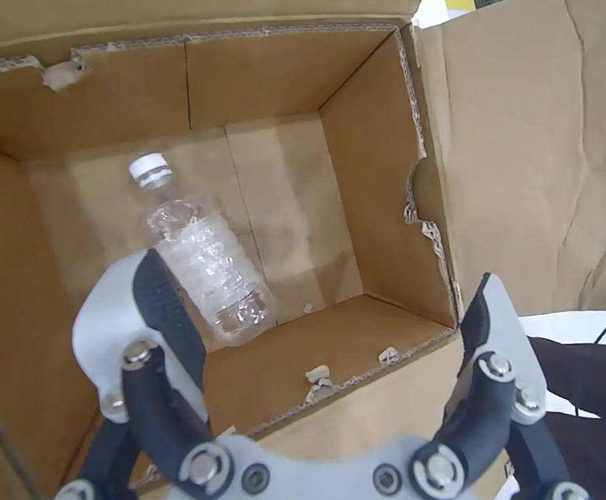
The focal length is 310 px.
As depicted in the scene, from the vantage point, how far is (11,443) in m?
0.151

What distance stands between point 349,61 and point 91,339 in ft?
0.854

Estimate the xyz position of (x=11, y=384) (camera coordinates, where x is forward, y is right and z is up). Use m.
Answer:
(0.169, -0.163, -0.075)

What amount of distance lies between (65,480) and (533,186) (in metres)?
0.359

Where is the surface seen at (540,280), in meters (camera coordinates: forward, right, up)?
(0.219, 0.182, -0.023)

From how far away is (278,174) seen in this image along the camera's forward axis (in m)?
0.347

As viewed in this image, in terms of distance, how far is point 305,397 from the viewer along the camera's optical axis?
0.676 feet

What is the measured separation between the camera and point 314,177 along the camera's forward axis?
36.1 cm

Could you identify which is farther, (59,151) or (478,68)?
(59,151)

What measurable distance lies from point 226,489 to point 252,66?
0.241m

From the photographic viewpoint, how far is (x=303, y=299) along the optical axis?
1.187 feet

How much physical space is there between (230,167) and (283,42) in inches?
5.98

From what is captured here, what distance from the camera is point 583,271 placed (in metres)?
0.207

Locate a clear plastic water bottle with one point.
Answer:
[207,266]

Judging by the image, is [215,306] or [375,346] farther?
[215,306]

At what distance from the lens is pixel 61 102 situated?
0.196 metres

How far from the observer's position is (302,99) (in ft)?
1.018

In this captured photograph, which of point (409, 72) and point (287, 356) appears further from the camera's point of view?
point (287, 356)
